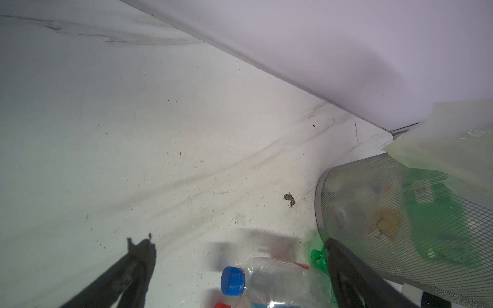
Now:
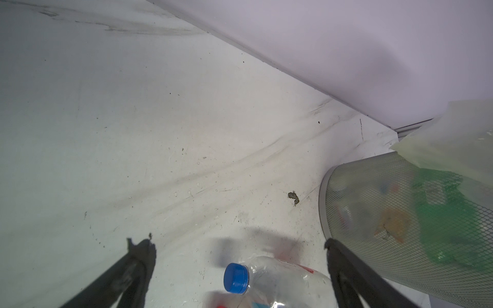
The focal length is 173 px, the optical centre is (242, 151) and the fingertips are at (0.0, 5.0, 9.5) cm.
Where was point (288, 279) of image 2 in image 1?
[284, 278]
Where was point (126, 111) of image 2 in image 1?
[126, 117]
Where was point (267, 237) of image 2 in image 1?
[263, 238]
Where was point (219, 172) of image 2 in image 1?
[216, 175]
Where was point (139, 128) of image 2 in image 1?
[138, 134]
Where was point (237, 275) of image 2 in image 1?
[233, 278]
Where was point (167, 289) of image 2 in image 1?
[166, 289]
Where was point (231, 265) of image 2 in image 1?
[228, 268]
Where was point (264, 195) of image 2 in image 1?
[260, 197]
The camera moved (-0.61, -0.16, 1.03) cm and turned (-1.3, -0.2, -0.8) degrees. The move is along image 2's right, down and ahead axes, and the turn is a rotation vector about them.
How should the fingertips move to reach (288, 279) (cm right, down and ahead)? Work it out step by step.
Match in image 1: (284, 278)
Lens distortion: small
Corrected for the turn = (284, 278) rotated by (1.3, 0.2, 0.8) degrees = (282, 273)
Disparity in x = 282 − 288 = -6 px, too small to triangulate
Depth by eye ≈ 23.8 cm
Right of the camera ≈ 6.3 cm
Down from the camera ≈ 16.5 cm
Offset = (right, down, depth) − fingertips = (6.3, 16.5, 23.8) − (0.0, 5.0, 9.5) = (6.3, 11.5, 14.3) cm
If I closed now, would that point be between the fingertips? no
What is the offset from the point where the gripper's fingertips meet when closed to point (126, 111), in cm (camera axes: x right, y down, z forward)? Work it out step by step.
Match in image 1: (126, 117)
Lens distortion: small
Corrected for the turn = (126, 117) rotated by (1.3, 0.2, 0.8) degrees = (127, 111)
Disparity in x = 127 − 126 = 1 px, too small to triangulate
Depth by eye ≈ 23.2 cm
Right of the camera ≈ -15.5 cm
Down from the camera ≈ -5.1 cm
Offset = (right, down, depth) − fingertips = (-15.5, -5.1, 23.2) − (0.0, 5.0, 9.5) = (-15.5, -10.1, 13.7) cm
If I closed now, would that point be between the fingertips? no
